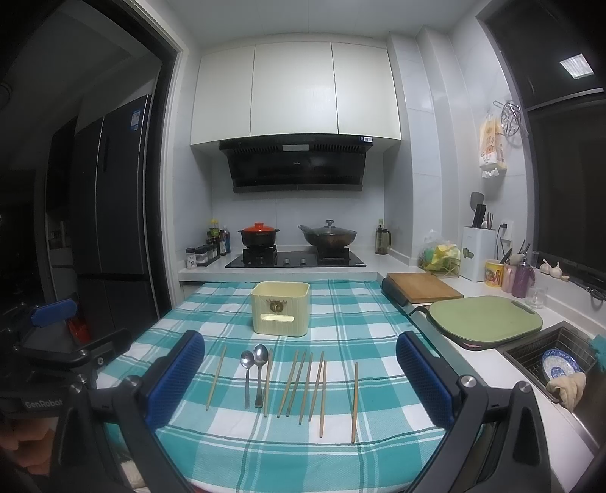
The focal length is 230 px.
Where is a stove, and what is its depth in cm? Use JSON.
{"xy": [253, 257], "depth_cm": 131.7}
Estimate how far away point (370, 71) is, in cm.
102.1
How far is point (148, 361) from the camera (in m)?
0.464
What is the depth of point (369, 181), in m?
1.537
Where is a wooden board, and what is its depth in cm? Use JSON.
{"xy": [419, 286], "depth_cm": 76.9}
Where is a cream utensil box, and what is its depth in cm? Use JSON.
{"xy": [280, 305], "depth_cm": 62.0}
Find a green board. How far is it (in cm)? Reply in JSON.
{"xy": [480, 322], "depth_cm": 47.3}
